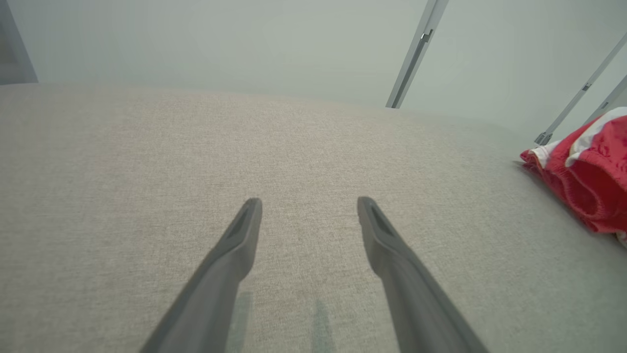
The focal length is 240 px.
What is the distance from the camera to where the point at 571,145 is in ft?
1.008

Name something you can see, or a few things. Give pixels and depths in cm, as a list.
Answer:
- pale wall [195, 44]: 54.1 cm

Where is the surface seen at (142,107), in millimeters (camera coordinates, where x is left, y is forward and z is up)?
(197, 280, 75)

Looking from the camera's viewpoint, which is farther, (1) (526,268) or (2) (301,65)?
(2) (301,65)

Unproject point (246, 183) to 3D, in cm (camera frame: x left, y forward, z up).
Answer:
(5.6, 20.8, -1.1)

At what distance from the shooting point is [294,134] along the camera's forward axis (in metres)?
0.287

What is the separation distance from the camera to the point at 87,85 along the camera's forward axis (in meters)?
0.307

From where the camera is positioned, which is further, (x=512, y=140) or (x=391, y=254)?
(x=512, y=140)

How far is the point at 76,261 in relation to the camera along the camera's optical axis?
137 millimetres

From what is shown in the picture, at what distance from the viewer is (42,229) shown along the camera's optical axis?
14.6 centimetres

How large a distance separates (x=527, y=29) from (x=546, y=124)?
1.739 ft

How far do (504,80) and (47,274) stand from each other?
1.181 metres

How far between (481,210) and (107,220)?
1.098ft

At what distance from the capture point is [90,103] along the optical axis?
0.271 metres

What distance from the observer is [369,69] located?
2.318 ft

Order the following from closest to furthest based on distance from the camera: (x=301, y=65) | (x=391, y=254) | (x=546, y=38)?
(x=391, y=254) < (x=301, y=65) < (x=546, y=38)

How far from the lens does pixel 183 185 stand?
19.5 centimetres

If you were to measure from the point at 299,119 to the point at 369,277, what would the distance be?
0.723 ft
